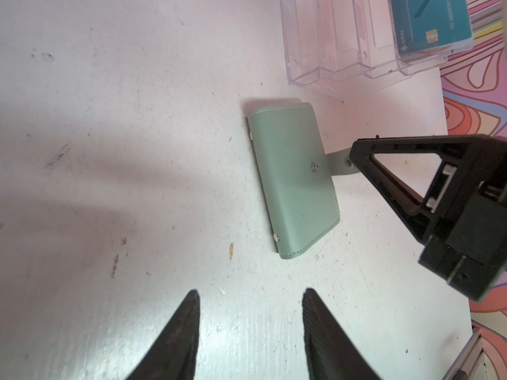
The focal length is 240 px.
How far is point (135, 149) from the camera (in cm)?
12.8
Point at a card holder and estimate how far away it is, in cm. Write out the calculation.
Pixel: (292, 178)
Edges: (279, 105), (312, 245)
Size in the image = √((312 - 279)² + (245 - 105)²) = 144 px
True size ≈ 10.8 cm
Depth = focal length × true size / size in the image = 240 × 10.8 / 144 = 18.0 cm
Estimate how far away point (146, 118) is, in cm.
13.4
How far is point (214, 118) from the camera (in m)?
0.16
